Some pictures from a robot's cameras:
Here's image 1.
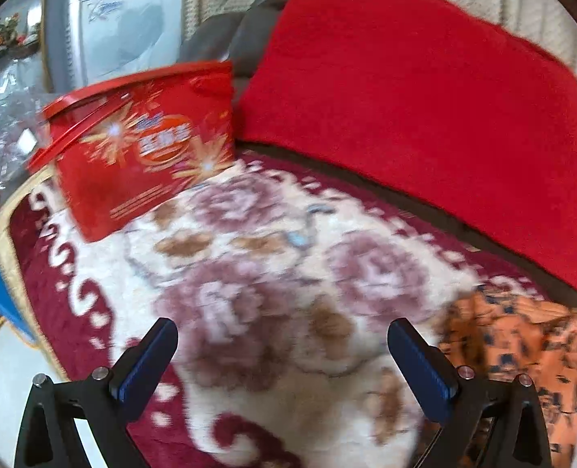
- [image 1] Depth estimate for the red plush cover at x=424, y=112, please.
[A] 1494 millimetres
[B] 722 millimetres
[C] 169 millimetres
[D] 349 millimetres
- D
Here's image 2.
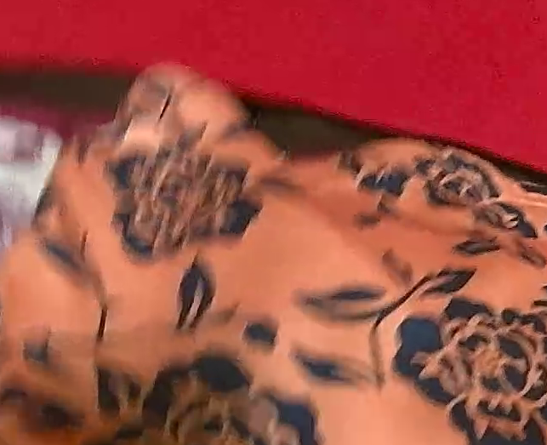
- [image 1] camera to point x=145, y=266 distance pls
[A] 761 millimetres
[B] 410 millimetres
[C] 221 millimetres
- C
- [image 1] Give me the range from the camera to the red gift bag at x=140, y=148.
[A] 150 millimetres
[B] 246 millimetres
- B
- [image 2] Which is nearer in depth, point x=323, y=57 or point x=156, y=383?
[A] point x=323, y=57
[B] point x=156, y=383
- B
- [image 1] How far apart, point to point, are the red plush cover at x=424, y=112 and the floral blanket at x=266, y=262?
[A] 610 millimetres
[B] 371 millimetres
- B
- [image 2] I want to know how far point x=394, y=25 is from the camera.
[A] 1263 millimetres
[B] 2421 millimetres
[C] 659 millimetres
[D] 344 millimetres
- D
